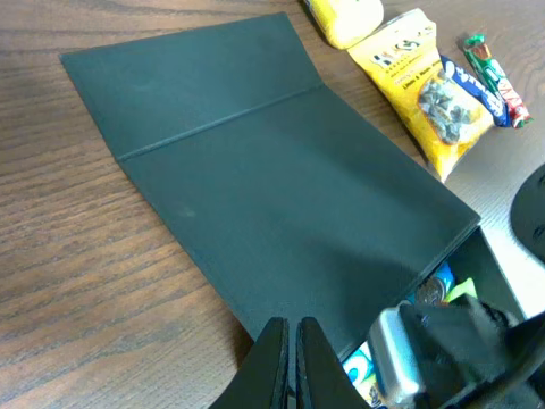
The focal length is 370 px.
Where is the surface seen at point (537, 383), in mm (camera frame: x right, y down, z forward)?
(130, 88, 173)

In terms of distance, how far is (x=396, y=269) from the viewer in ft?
0.753

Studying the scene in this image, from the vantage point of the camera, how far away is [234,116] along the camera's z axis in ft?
0.949

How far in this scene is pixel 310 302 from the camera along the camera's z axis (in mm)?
202

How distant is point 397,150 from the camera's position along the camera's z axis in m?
0.304

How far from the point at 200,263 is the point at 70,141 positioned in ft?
0.377

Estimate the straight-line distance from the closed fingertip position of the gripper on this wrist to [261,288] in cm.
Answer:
10.9

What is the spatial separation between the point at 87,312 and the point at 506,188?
1.584 feet

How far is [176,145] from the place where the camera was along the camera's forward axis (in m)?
0.259

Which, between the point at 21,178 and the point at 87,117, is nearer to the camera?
the point at 21,178

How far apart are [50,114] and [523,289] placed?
504 mm

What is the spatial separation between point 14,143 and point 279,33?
23.0 cm

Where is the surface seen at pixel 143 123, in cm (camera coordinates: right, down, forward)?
(-8.8, -5.6, 25.8)

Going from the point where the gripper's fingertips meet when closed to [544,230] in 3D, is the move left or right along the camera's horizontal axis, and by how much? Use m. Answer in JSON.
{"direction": "right", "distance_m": 0.105}

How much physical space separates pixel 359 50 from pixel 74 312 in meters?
0.338

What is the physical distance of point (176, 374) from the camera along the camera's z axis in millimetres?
230

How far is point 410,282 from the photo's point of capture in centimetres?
22.7

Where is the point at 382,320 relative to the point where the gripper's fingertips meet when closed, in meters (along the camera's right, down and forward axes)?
(0.053, 0.026, 0.091)

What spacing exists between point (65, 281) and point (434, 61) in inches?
15.24

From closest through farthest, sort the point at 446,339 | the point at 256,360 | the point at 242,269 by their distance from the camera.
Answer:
1. the point at 256,360
2. the point at 446,339
3. the point at 242,269

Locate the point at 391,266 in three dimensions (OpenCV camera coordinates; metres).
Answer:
(0.075, 0.039, 0.230)

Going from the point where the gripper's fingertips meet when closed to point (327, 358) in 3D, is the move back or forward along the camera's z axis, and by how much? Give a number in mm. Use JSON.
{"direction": "back", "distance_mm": 25}

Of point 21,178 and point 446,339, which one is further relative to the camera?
point 21,178

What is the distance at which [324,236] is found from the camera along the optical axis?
0.233 meters

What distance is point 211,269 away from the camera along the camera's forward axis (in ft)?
0.678

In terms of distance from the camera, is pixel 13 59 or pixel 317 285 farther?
pixel 13 59

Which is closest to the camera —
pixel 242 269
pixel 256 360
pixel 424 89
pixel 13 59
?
pixel 256 360
